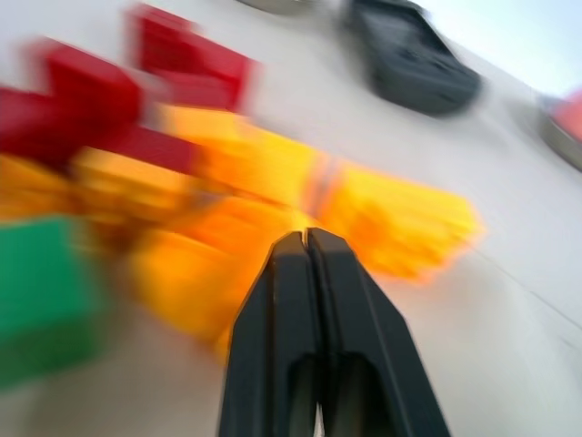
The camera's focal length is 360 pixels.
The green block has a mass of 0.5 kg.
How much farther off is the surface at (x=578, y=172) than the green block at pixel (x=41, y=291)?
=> ~0.263 m
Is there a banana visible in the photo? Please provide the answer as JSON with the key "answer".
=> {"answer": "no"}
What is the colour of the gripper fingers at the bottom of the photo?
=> Black
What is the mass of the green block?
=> 0.5 kg
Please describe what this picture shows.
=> The picture shows a pair of dark gripper fingers above a pale surface, with blurry red, orange and green objects behind them and a dark object near the top.
